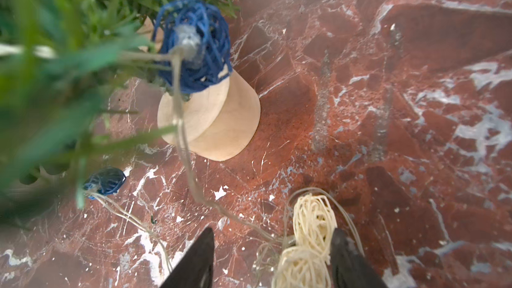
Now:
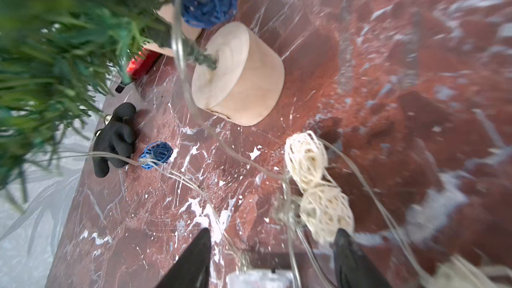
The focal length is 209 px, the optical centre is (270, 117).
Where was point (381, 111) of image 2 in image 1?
[349, 180]
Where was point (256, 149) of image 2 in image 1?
[222, 188]
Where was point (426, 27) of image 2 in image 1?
[396, 107]
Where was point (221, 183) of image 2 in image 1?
[179, 219]
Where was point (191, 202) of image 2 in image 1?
[140, 234]
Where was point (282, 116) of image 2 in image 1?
[253, 159]
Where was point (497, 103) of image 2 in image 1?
[448, 198]
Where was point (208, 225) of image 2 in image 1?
[159, 265]
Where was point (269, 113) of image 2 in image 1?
[239, 152]
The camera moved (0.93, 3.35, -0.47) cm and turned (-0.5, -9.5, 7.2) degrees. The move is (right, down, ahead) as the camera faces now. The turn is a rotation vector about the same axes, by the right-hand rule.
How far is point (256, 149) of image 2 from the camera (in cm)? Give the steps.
In image 1: (222, 188)
Lens distortion: small
With the camera's turn undone = (222, 188) rotated by (0.5, 9.5, -7.2) degrees = (266, 188)
Shift in y = 188 - 149 = 39 px
Pixels from centre = 188 - 117 = 71 px
Depth = (focal length * move down - pixels from centre * move ahead) / shift = (209 * 3.35 - 71 * (-0.47)) / 39 = (700.15 - (-33.37)) / 39 = 733.52 / 39 = 18.8 cm
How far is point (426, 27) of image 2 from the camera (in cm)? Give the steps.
In image 1: (396, 107)
Lens distortion: small, but non-square pixels can throw off triangulation
Estimated depth ≈ 13.4 cm
